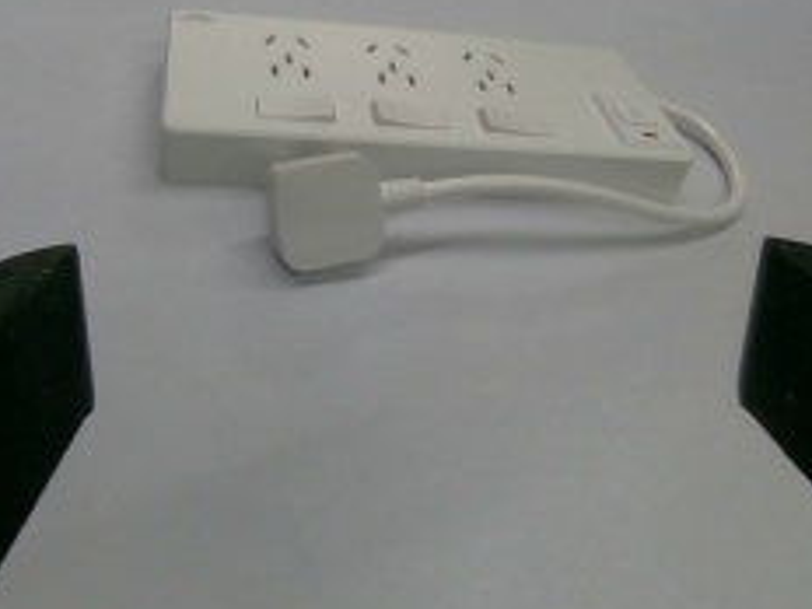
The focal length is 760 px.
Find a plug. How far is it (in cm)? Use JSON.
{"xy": [327, 208], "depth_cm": 24.7}
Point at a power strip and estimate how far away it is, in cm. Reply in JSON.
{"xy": [446, 103], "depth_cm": 30.6}
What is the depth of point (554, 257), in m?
0.287
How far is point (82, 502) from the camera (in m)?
0.190
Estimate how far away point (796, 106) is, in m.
0.411
